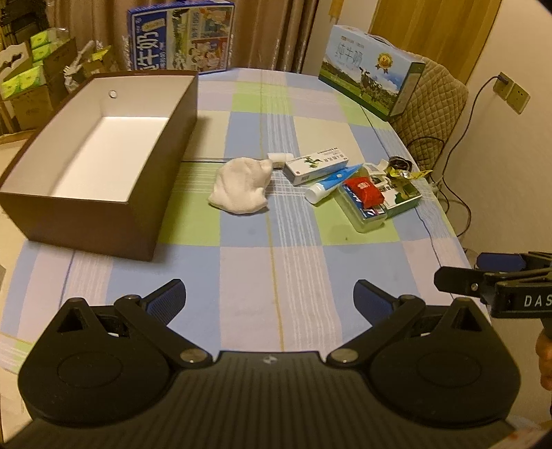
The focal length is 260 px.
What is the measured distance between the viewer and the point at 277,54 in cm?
134.0

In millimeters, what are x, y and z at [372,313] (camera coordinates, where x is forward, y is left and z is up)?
(108, -48, -44)

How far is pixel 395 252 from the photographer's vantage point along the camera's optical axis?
1.225 feet

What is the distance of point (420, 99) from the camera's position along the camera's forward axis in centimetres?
74.9

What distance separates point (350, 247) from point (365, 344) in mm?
317

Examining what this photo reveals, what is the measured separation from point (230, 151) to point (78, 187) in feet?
0.931

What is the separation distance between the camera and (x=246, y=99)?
0.577 meters

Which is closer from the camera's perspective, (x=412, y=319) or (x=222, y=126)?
(x=412, y=319)

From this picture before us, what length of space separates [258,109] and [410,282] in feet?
1.560

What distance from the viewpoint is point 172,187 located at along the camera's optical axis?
0.384 meters

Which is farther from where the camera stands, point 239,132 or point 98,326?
point 239,132

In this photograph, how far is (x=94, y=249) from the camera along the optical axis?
28.0cm

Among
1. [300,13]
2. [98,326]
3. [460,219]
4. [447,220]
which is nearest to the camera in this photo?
[98,326]

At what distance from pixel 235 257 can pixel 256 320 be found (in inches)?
3.45

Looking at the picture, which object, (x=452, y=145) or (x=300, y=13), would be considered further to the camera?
(x=300, y=13)

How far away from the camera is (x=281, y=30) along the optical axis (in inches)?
47.69

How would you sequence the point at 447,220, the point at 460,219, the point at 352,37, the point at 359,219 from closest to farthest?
the point at 359,219 → the point at 447,220 → the point at 352,37 → the point at 460,219

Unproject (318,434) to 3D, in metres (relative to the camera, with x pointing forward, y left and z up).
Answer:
(0.035, -0.009, -0.041)

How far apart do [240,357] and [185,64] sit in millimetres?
725

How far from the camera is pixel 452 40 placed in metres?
0.578

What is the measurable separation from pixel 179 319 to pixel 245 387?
25.0cm

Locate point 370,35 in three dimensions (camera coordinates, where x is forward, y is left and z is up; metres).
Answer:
(0.570, -0.295, 0.536)

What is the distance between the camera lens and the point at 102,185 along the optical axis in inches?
14.20
